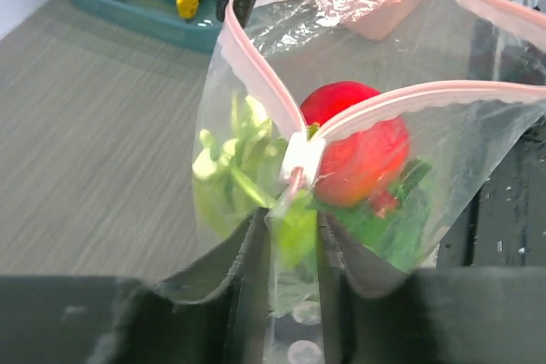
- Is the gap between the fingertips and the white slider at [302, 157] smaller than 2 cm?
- no
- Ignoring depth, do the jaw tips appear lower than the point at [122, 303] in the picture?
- no
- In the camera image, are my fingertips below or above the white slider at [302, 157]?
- below
